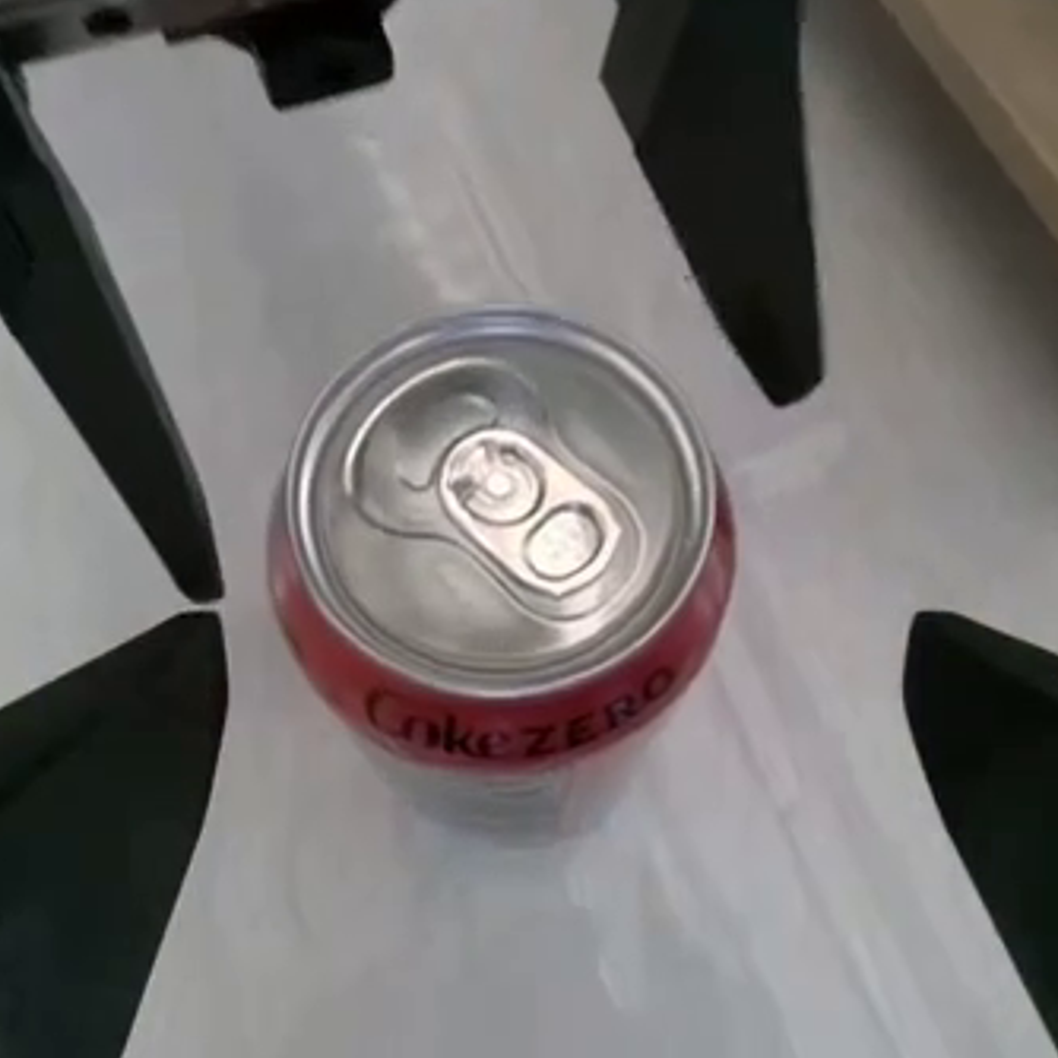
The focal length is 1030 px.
required jaw opening for the red Coke Zero can (inches) ... 2.3
the red Coke Zero can distance from lens (inches) ... 4.9
